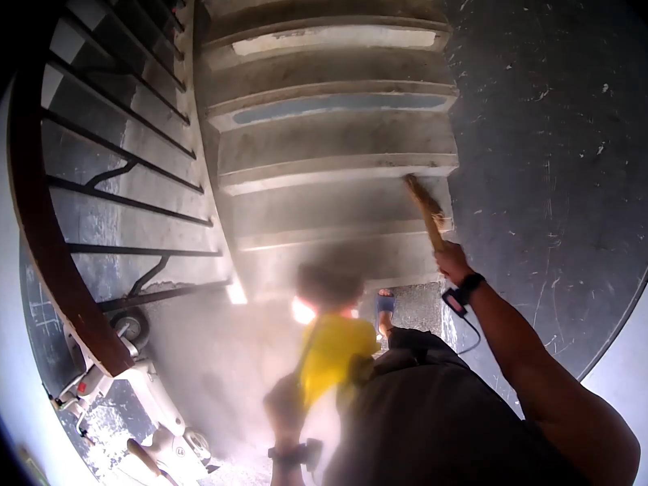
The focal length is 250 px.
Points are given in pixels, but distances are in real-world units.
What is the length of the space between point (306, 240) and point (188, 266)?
0.86m

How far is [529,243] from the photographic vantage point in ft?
1.74

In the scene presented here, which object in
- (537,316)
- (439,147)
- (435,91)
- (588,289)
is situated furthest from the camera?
(439,147)

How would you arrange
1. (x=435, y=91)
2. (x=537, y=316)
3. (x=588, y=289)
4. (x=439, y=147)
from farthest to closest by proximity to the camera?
(x=439, y=147) > (x=435, y=91) > (x=537, y=316) > (x=588, y=289)

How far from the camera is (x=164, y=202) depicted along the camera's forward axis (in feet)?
4.68

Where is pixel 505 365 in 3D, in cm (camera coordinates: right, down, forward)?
(30.0, 20.3, 29.7)

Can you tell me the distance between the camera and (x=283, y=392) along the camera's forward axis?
37.4 cm

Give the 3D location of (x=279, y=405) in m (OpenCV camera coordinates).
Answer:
(-0.085, 0.280, 0.363)

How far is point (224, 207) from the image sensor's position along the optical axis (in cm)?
110.8

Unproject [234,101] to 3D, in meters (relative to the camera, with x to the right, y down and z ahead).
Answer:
(-0.359, -0.549, 0.813)

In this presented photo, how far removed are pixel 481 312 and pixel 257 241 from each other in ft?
3.37

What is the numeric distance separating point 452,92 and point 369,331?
950 mm

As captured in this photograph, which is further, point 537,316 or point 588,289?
point 537,316

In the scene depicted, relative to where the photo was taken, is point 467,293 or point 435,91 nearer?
point 467,293

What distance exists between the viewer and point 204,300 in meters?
1.29

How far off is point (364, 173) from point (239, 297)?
0.88 meters

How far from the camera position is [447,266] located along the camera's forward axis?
1.665 feet

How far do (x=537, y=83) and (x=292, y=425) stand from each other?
93.4 cm

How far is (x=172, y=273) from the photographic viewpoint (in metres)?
1.48

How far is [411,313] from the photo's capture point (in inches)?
49.33

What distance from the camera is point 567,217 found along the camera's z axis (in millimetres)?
368

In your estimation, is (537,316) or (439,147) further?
(439,147)

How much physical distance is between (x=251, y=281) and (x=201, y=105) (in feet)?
2.89
